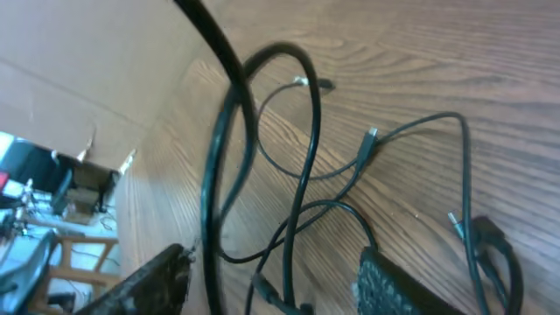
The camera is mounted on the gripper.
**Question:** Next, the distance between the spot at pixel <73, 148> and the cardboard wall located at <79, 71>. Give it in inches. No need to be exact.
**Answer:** 8 in

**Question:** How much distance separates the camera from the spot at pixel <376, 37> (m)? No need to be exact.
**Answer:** 0.32 m

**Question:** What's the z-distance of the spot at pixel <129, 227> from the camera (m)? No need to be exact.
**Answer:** 0.60 m

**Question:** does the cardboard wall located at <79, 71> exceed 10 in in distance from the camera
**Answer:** yes

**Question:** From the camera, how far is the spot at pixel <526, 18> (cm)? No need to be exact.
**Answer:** 22 cm

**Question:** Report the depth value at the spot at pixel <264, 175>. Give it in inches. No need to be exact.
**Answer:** 14 in

